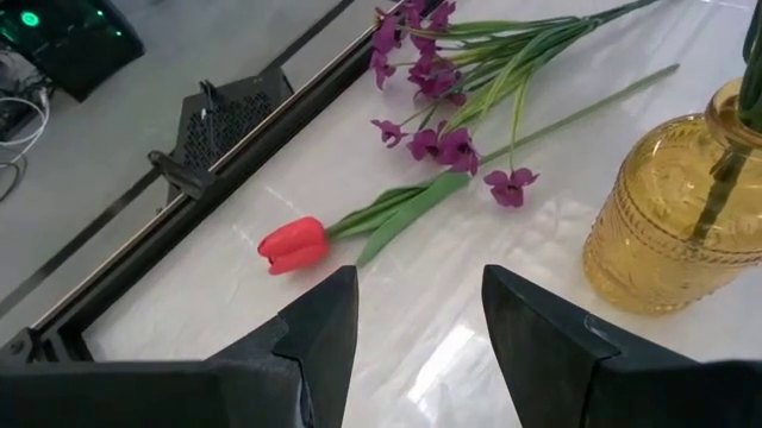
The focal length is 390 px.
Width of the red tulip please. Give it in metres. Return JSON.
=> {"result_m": 0.031}
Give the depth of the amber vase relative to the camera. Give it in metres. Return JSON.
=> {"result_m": 0.147}
